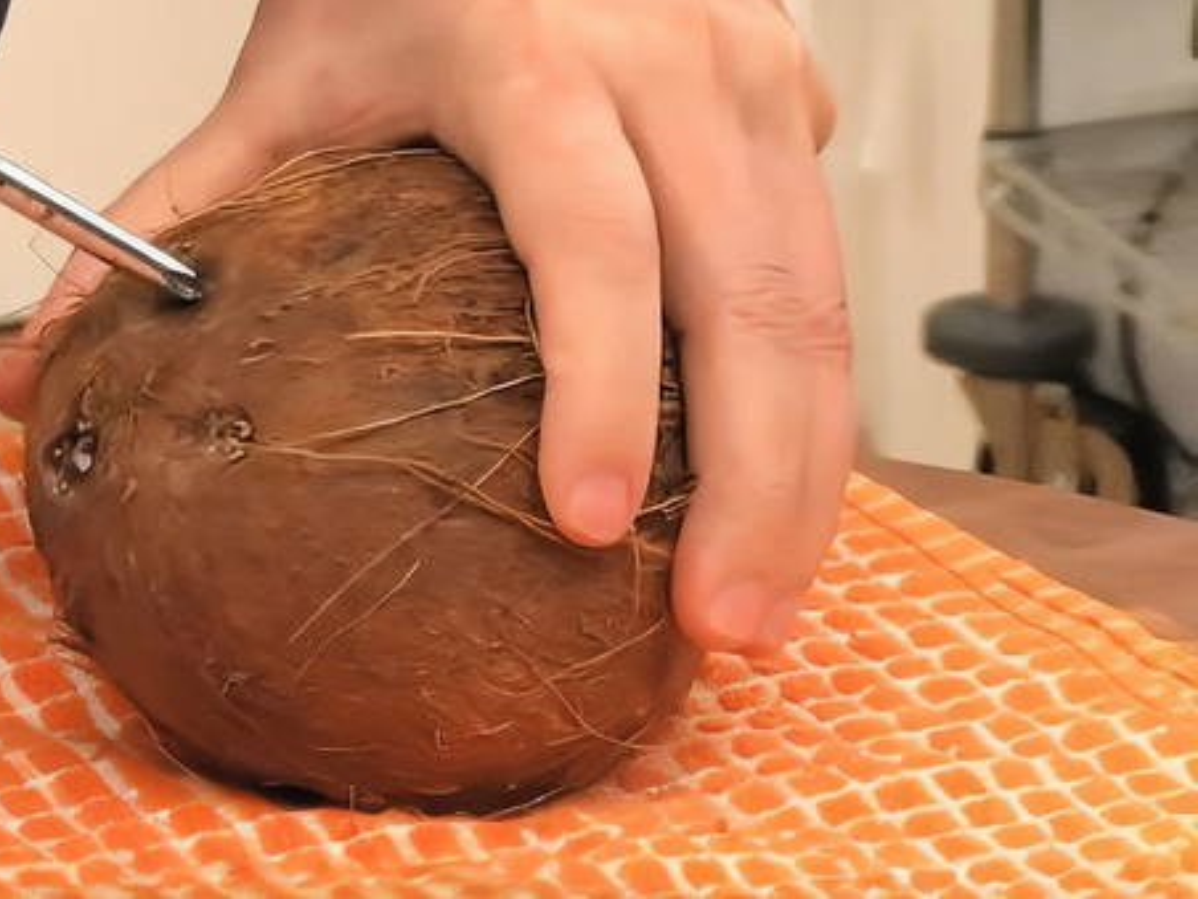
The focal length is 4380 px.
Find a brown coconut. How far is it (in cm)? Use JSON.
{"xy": [345, 507], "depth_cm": 73.4}
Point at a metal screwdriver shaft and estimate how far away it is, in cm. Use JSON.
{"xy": [1, 179], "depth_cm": 73.9}
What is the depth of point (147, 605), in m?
0.746
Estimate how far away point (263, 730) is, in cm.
74.7
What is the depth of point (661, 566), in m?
0.755
